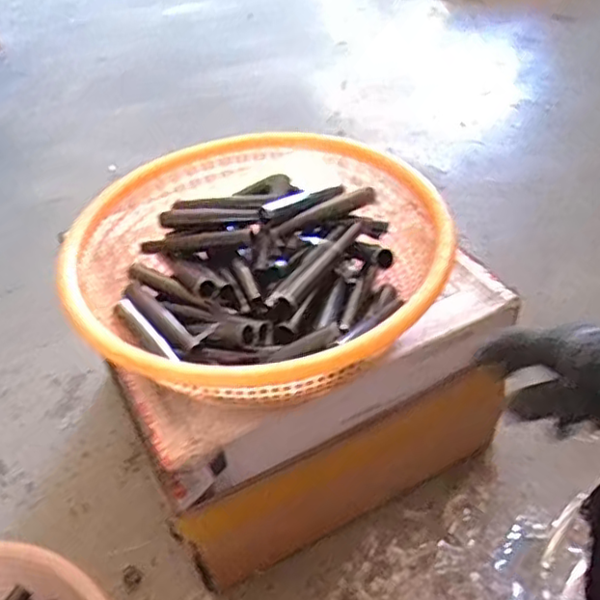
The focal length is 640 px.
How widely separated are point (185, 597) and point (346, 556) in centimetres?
21.3

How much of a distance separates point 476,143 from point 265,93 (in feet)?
1.943

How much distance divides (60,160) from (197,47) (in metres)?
0.754

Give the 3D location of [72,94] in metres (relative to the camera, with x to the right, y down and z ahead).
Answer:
(-0.666, -0.604, 1.878)

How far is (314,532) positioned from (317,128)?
112.2 cm

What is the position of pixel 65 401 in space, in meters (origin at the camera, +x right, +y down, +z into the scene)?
(-0.383, 0.166, 1.045)

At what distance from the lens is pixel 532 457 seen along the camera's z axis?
0.898 meters

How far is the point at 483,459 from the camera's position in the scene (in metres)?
0.923

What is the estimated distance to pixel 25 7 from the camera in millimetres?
2243

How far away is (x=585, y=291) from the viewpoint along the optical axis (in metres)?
1.137

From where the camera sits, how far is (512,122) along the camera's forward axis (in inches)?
60.07

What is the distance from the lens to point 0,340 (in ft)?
3.893

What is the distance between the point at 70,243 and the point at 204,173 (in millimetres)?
215

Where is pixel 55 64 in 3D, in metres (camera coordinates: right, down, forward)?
(-0.774, -0.746, 2.026)

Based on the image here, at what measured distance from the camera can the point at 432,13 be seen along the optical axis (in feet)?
6.780

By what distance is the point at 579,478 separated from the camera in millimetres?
871

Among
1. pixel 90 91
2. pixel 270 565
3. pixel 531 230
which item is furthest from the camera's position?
pixel 90 91

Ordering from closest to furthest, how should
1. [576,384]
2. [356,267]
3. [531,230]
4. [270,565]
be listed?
[576,384], [356,267], [270,565], [531,230]

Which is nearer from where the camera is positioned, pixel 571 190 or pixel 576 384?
pixel 576 384

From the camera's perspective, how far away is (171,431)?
2.122 ft

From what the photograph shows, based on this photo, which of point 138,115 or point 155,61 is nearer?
point 138,115

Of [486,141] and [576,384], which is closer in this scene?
[576,384]

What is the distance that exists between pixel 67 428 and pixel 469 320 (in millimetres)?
654
